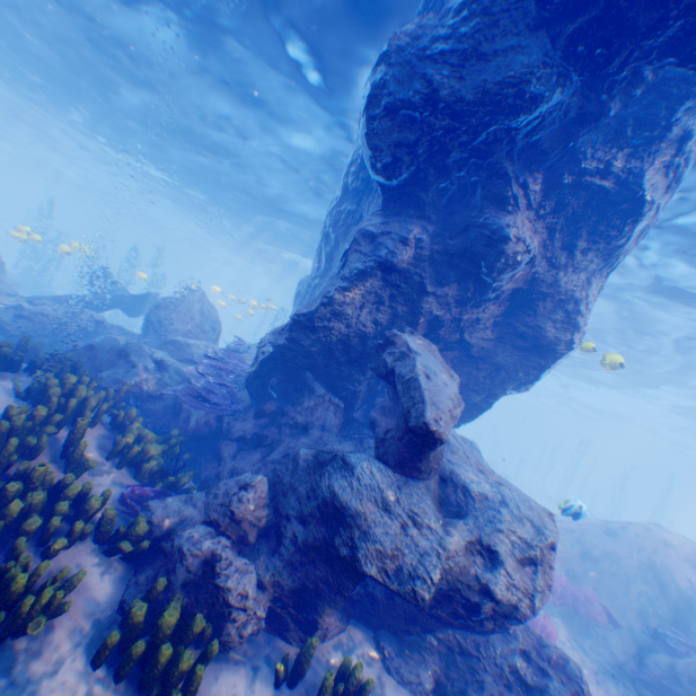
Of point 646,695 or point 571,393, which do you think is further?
point 571,393

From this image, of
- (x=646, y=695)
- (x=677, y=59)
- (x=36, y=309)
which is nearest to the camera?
(x=677, y=59)

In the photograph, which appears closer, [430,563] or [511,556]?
[430,563]

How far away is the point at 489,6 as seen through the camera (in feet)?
18.4

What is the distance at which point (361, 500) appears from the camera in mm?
5087

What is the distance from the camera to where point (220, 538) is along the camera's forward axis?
480cm

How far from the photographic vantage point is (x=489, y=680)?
5468 millimetres

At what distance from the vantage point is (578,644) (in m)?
9.94

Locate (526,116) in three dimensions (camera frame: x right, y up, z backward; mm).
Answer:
(2967, 3848, -6022)

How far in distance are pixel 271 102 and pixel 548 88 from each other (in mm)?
11630

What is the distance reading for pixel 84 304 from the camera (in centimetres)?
1548

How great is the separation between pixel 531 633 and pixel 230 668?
5.00 metres

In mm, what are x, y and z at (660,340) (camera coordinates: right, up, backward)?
(17519, 439, -20206)

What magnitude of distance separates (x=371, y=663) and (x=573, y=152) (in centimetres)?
946

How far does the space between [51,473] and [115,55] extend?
18313mm

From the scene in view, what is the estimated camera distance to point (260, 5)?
399 inches

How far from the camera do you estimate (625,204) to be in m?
7.15

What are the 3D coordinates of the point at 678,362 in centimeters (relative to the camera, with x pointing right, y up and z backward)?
(2036, -91, -2219)

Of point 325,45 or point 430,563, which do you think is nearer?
point 430,563

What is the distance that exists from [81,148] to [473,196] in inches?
1379

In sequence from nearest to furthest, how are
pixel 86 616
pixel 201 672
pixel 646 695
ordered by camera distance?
1. pixel 201 672
2. pixel 86 616
3. pixel 646 695

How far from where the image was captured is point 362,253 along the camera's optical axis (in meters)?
7.52

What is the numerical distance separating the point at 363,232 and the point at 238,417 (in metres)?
5.20
